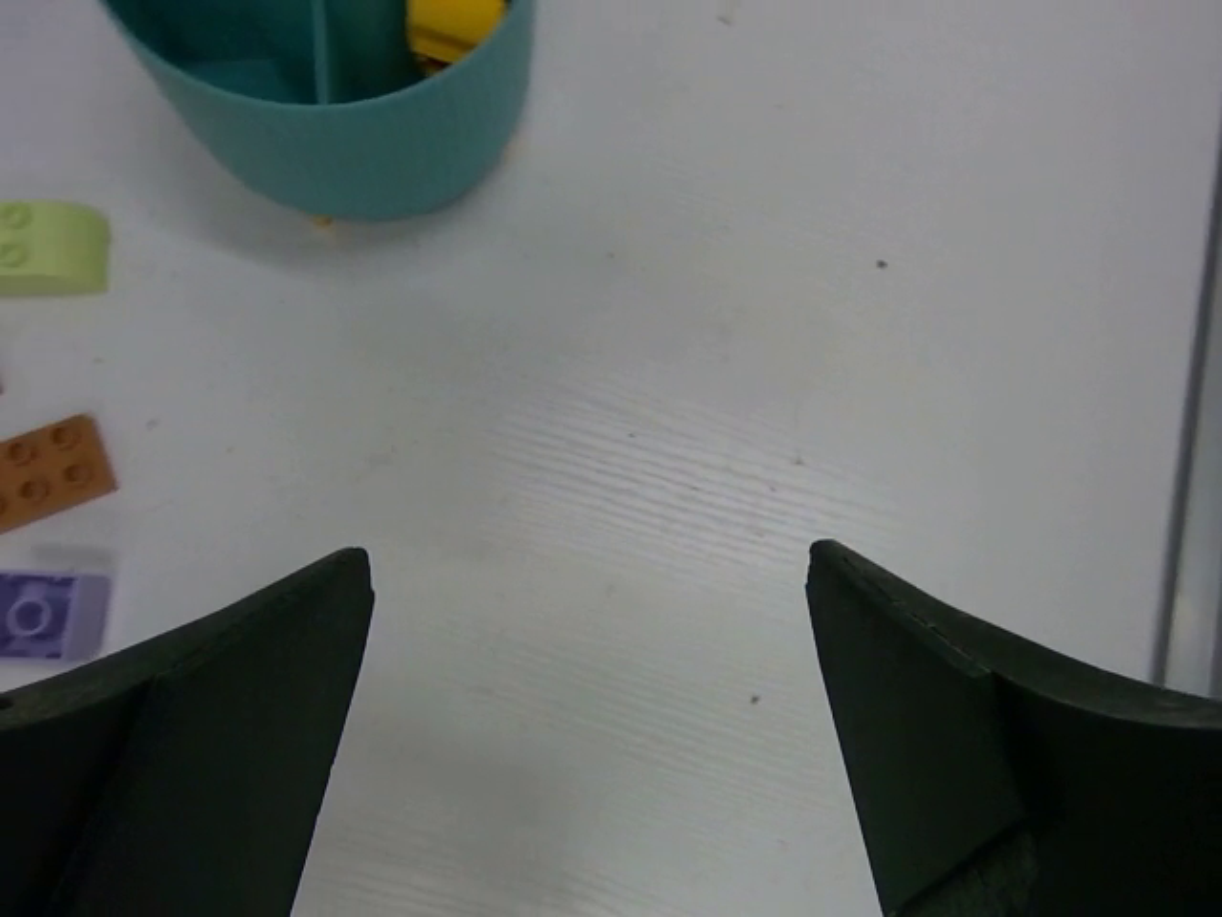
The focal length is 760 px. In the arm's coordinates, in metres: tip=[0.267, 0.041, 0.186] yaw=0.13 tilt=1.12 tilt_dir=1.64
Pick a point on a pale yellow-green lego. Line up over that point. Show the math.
Pale yellow-green lego: at (52, 239)
Spot straight below the gripper: (557, 610)
Gap right in the image: about -0.202 m
Gap up in the image: about 0.142 m
Image right, in the arm's axes = (cos(yaw), sin(yaw)) = (cos(0.13), sin(0.13)) = (0.992, 0.130)
Image up, in the arm's axes = (-sin(yaw), cos(yaw)) = (-0.130, 0.992)
Move = gap right * image right + gap up * image up = -0.202 * (0.992, 0.130) + 0.142 * (-0.130, 0.992) = (-0.219, 0.115) m
New position = tip + move = (0.267, 0.041) + (-0.219, 0.115) = (0.048, 0.156) m
Length of the move = sqrt((-0.219)^2 + 0.115^2) = 0.247 m
Lined up before moving (within 0.02 m)? 0.247 >= 0.02, so no
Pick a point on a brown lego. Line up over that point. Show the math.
Brown lego: at (52, 467)
Spot straight below the gripper: (557, 610)
Gap right in the image: about -0.196 m
Gap up in the image: about 0.054 m
Image right, in the arm's axes = (cos(yaw), sin(yaw)) = (cos(0.13), sin(0.13)) = (0.992, 0.130)
Image up, in the arm's axes = (-sin(yaw), cos(yaw)) = (-0.130, 0.992)
Move = gap right * image right + gap up * image up = -0.196 * (0.992, 0.130) + 0.054 * (-0.130, 0.992) = (-0.201, 0.028) m
New position = tip + move = (0.267, 0.041) + (-0.201, 0.028) = (0.066, 0.069) m
Length of the move = sqrt((-0.201)^2 + 0.028^2) = 0.203 m
Lined up before moving (within 0.02 m)? 0.203 >= 0.02, so no
